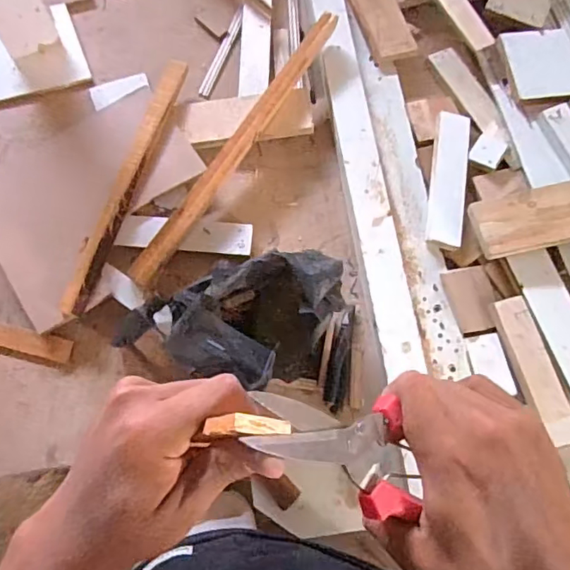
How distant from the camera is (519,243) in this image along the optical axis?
0.710 m

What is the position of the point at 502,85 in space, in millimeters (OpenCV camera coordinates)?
(341, -312, 835)

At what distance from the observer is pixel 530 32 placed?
0.842m

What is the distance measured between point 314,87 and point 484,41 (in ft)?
0.916

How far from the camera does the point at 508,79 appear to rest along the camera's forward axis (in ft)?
2.708

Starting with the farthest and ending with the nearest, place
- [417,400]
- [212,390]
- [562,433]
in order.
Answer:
[562,433], [417,400], [212,390]

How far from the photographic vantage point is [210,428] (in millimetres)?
247

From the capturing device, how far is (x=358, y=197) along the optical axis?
29.86 inches

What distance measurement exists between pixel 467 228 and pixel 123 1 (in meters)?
0.688

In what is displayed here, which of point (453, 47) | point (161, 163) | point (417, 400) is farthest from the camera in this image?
point (453, 47)

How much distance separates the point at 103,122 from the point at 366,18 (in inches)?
17.86

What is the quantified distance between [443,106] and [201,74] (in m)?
0.389

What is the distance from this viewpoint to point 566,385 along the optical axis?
0.687 m

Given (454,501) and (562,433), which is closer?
(454,501)

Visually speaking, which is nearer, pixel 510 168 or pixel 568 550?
pixel 568 550

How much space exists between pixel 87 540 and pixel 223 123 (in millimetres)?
657

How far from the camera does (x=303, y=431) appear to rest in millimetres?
254

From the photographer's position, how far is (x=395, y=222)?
0.767 metres

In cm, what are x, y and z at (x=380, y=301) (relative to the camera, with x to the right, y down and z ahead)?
(12.6, 2.2, 70.5)

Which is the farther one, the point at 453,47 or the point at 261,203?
the point at 453,47

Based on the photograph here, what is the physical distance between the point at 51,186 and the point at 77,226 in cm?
6.9

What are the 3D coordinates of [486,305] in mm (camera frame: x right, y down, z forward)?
(274, 28, 726)

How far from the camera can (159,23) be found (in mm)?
894
